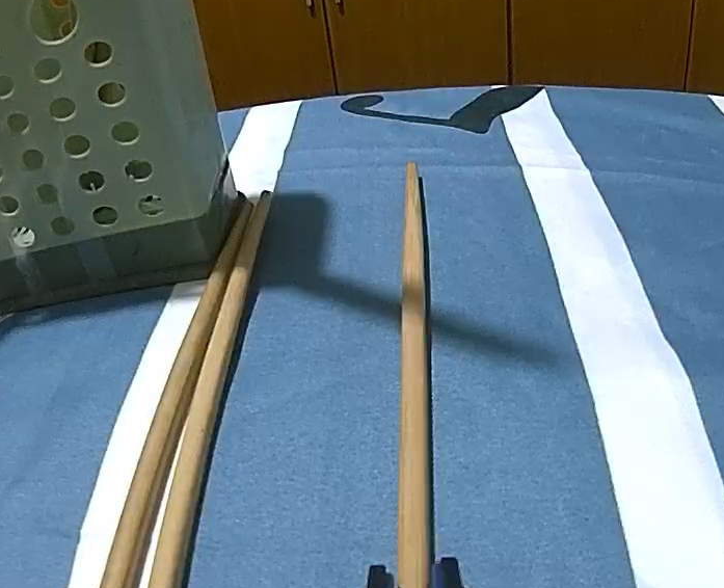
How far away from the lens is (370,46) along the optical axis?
1319 mm

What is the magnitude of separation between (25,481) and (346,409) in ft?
0.318

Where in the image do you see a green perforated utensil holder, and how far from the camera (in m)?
(31, 138), 0.189 m

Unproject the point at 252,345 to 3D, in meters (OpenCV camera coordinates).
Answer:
(-0.033, 0.015, 0.191)

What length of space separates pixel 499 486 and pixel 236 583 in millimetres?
64

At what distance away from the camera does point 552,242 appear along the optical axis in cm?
21.7

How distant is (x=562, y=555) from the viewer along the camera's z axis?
124 mm

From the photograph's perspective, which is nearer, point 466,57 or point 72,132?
point 72,132

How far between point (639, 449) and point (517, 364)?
4.2 centimetres

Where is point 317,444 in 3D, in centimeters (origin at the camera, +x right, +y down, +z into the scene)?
(-1.1, 3.8, 15.8)

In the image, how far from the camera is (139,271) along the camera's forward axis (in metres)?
0.225

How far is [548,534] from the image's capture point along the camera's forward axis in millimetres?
128

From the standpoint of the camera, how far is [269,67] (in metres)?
1.351

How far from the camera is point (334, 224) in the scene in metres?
0.241

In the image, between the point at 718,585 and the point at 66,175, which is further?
the point at 66,175

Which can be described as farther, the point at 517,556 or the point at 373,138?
the point at 373,138

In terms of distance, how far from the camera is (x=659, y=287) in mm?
192

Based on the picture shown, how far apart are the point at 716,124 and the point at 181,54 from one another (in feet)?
0.868
